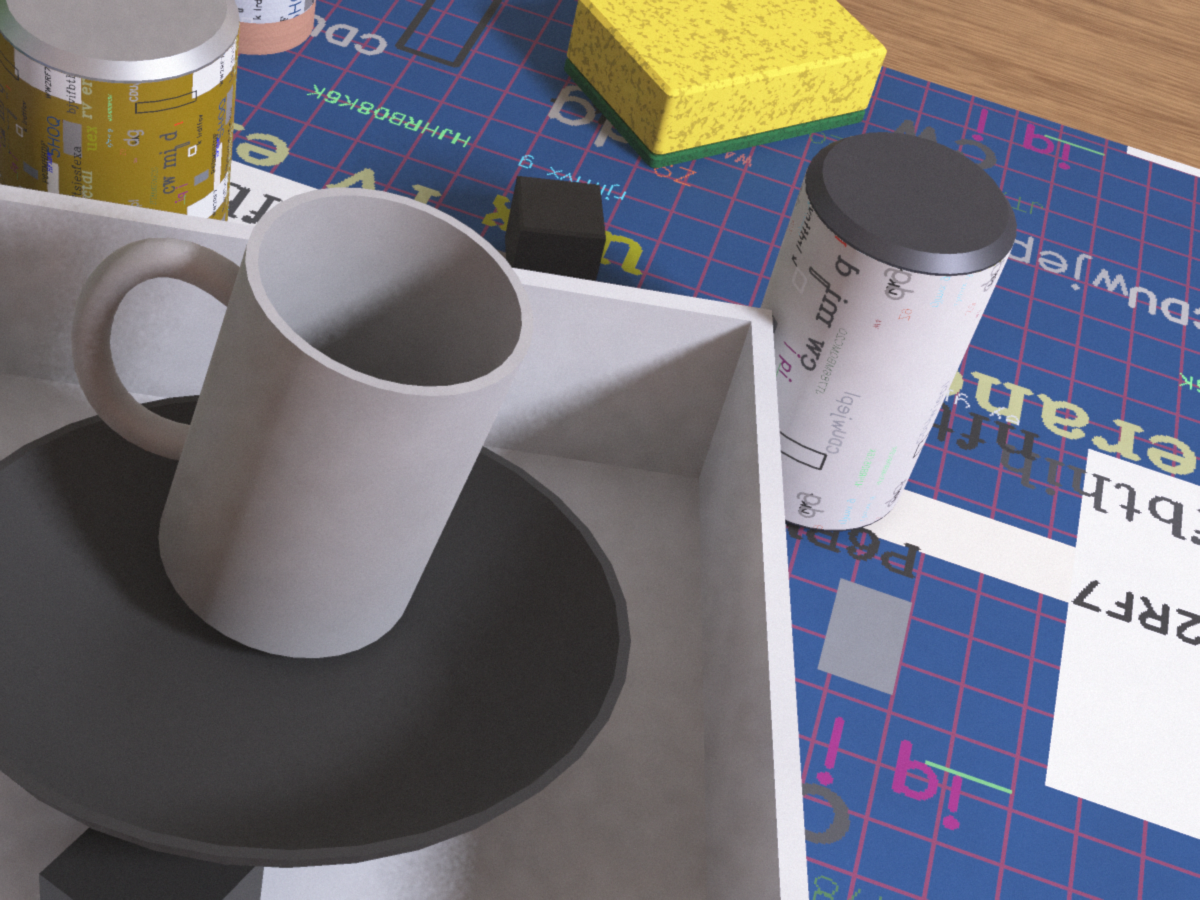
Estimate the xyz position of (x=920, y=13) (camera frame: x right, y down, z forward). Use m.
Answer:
(0.396, -0.539, 2.292)

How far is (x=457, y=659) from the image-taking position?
512 mm

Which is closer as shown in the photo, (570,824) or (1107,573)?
(570,824)

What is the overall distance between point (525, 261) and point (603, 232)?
1.18 inches

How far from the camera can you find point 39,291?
574 mm

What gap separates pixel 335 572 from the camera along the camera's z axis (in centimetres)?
47.1

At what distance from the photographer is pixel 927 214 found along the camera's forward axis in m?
0.551

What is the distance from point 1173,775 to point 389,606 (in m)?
0.256

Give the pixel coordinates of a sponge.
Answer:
[721,71]

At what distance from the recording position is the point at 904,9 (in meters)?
2.291

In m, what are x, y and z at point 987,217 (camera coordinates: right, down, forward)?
(0.116, -0.070, 0.556)

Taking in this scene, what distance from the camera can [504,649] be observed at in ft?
1.671

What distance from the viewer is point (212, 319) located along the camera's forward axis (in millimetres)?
580

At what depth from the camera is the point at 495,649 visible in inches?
20.11

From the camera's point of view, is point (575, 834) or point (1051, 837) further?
point (1051, 837)

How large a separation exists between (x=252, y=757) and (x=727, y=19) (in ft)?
1.360

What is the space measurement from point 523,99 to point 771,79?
0.102m

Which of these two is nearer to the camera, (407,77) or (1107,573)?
(1107,573)
